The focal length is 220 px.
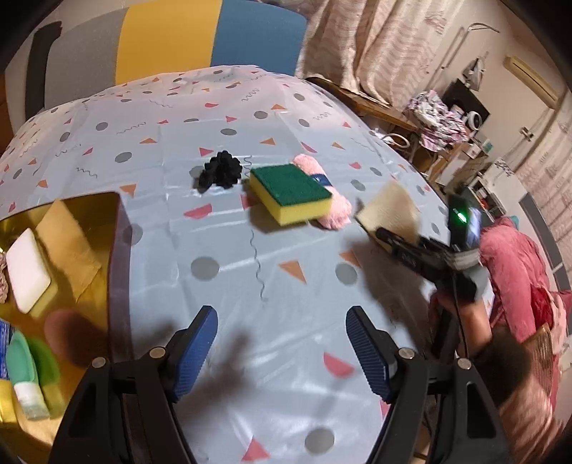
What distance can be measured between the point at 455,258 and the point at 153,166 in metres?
0.412

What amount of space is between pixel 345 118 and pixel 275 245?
1.563 feet

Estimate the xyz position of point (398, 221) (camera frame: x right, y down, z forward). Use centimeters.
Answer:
(17.9, -4.2, 30.1)

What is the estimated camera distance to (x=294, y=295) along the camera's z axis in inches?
9.14

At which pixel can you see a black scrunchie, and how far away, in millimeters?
(220, 171), 271 millimeters

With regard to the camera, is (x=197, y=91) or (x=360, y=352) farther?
(x=197, y=91)

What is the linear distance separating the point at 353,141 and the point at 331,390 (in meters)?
0.522

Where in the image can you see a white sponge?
[27,275]

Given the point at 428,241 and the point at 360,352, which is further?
the point at 428,241

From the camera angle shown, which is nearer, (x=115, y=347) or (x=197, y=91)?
(x=115, y=347)

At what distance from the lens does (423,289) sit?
293 mm

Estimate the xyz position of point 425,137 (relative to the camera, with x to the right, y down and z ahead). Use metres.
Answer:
(1.054, -0.816, 1.189)

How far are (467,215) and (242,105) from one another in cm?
47.9

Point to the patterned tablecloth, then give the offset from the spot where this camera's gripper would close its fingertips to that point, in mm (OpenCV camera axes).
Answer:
(250, 286), offset (-31, 3, 93)

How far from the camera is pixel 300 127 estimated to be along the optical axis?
16.76 inches

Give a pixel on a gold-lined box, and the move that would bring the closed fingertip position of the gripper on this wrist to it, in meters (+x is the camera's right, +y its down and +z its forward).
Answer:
(98, 231), offset (-0.214, -0.056, 0.061)

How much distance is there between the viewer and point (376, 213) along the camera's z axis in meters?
0.327

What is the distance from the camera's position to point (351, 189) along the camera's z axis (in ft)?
1.222

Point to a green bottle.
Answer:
[25, 378]

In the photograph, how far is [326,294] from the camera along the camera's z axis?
244 mm

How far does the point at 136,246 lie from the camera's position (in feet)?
0.670

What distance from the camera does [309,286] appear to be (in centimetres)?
24.4
